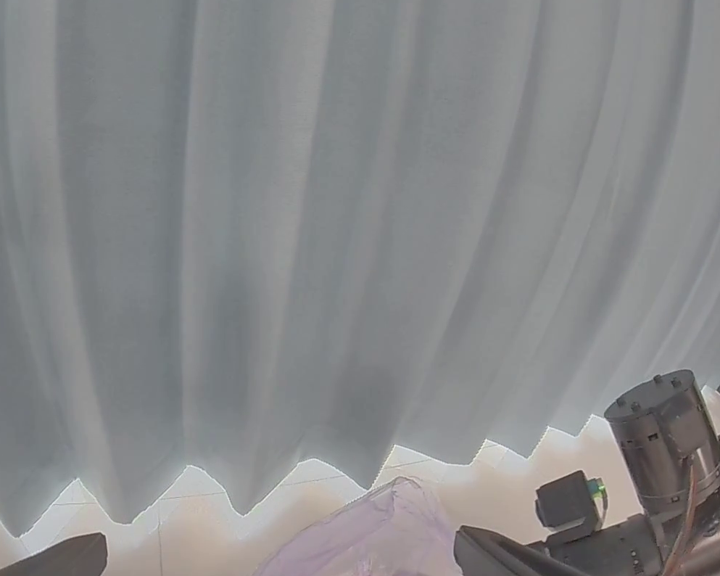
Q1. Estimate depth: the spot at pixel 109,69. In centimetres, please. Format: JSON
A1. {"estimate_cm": 22.8}

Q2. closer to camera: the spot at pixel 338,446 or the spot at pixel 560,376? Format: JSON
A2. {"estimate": "spot at pixel 338,446"}

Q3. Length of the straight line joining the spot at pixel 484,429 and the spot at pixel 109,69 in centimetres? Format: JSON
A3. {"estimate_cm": 74.9}

